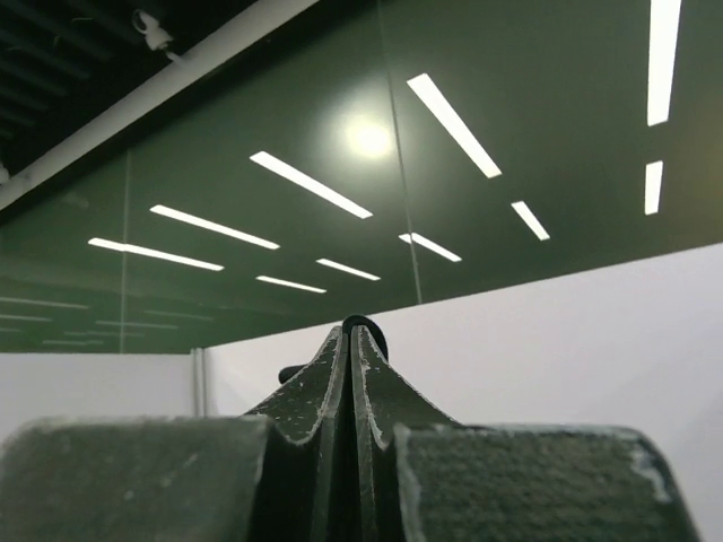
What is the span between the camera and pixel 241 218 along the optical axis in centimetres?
131.9

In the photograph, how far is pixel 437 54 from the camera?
1.02 metres

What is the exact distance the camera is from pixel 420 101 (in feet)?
3.38

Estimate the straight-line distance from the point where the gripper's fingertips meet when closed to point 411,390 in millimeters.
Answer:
58

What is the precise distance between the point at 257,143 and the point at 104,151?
82.3 centimetres

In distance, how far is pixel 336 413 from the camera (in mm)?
80

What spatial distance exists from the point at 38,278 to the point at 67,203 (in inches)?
13.99

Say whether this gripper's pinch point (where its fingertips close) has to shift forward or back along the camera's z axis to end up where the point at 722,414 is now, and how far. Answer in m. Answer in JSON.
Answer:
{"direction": "forward", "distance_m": 0.423}

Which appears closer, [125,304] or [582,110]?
[582,110]

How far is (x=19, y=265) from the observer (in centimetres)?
200.7

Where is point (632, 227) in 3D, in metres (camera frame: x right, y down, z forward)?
(0.482, -0.084, 0.781)

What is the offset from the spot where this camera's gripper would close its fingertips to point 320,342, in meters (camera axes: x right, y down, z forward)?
(-0.083, 0.122, 0.782)

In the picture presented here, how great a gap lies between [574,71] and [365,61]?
1.677ft

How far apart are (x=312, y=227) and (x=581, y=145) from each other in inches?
25.70

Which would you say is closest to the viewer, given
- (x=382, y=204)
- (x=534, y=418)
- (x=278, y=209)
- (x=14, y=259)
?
(x=534, y=418)

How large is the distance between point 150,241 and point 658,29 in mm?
1509

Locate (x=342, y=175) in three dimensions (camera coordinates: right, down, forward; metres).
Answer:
(-0.047, -0.254, 1.133)

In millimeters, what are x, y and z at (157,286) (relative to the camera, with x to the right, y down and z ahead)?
(-688, 39, 1488)

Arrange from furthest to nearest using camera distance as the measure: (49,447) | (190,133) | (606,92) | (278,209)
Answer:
1. (190,133)
2. (278,209)
3. (606,92)
4. (49,447)

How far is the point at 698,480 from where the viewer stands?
577 mm

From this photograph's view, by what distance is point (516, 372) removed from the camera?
71.4cm

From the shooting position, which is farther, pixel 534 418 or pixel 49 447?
pixel 534 418

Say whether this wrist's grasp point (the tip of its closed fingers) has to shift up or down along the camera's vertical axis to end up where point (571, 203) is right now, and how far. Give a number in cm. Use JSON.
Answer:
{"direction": "up", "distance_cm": 15.5}

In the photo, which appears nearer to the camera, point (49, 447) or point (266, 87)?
point (49, 447)

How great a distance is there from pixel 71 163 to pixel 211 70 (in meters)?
0.85

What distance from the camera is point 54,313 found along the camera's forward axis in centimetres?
180.2

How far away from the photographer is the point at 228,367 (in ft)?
3.48
